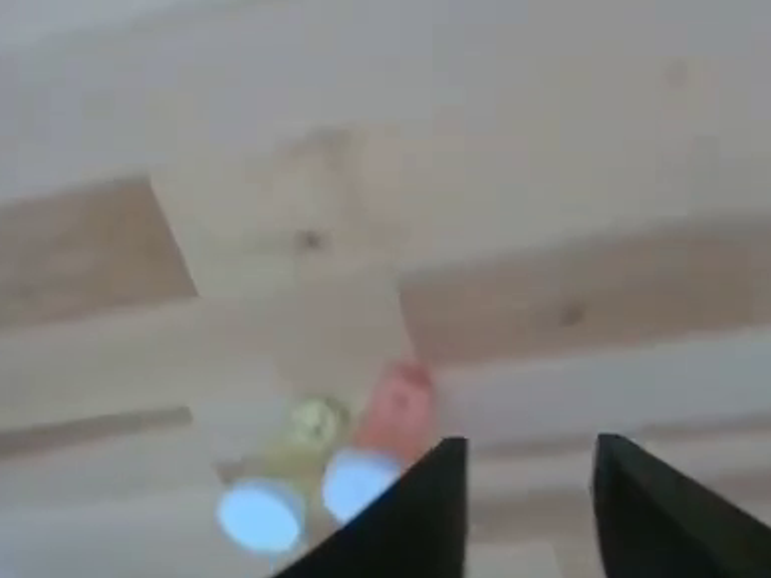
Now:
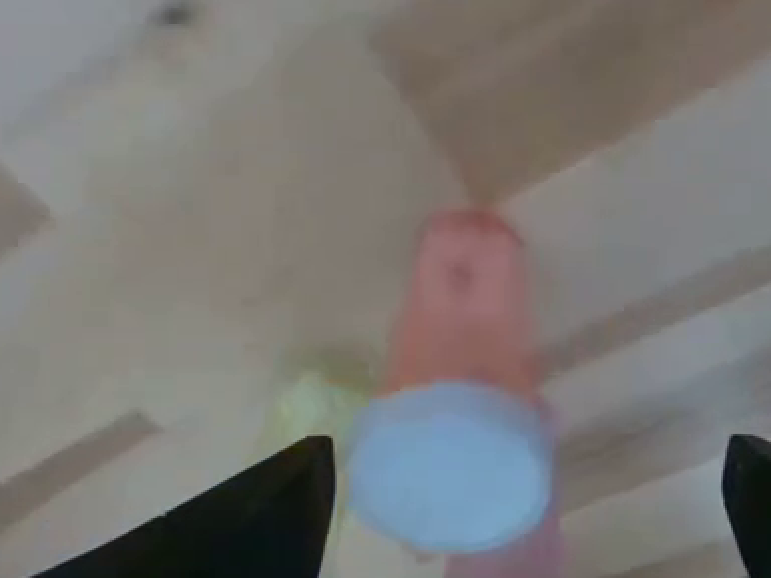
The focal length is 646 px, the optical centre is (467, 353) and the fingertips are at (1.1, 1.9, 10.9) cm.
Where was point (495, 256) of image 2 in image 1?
[420, 399]
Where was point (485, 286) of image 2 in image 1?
[412, 411]
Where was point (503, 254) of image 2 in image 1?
[425, 399]
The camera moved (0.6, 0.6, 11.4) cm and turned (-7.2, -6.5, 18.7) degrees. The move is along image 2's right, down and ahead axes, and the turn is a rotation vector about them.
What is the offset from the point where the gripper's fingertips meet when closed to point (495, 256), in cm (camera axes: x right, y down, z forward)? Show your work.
Match in image 1: (420, 399)
Lens distortion: small
Without the rotation = (420, 399) rotated by (7.2, 6.5, -18.7) degrees = (496, 320)
Disparity in y = 320 - 256 = 64 px
Pixels from centre = 320 - 353 = -33 px
Depth = (focal length × move down - pixels from centre × move ahead) / disparity = (646 × 0.6 - (-33) × 11.4) / 64 = (387.6 - (-376.2)) / 64 = 763.8 / 64 = 11.9 cm
Right of the camera = (x - centre x) × depth / focal length = (495 - 467) × 11.9 / 646 = 0.5 cm
Down from the camera = (y - centre y) × depth / focal length = (256 - 353) × 11.9 / 646 = -1.8 cm
Offset = (right, down, depth) - fingertips = (0.5, -1.8, 11.9) - (1.1, 1.9, 10.9) = (-0.6, -3.7, 1.0) cm
If I closed now, would that point be between the fingertips? no
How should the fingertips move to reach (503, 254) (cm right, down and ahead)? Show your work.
Match in image 1: (425, 399)
Lens distortion: small
Without the rotation = (425, 399) rotated by (7.2, 6.5, -18.7) degrees = (501, 318)
Disparity in y = 318 - 254 = 64 px
Pixels from centre = 318 - 353 = -35 px
Depth = (focal length × move down - pixels from centre × move ahead) / disparity = (646 × 0.6 - (-35) × 11.4) / 64 = (387.6 - (-399)) / 64 = 786.6 / 64 = 12.3 cm
Right of the camera = (x - centre x) × depth / focal length = (503 - 467) × 12.3 / 646 = 0.7 cm
Down from the camera = (y - centre y) × depth / focal length = (254 - 353) × 12.3 / 646 = -1.9 cm
Offset = (right, down, depth) - fingertips = (0.7, -1.9, 12.3) - (1.1, 1.9, 10.9) = (-0.4, -3.8, 1.4) cm
If I closed now, would that point be between the fingertips? no
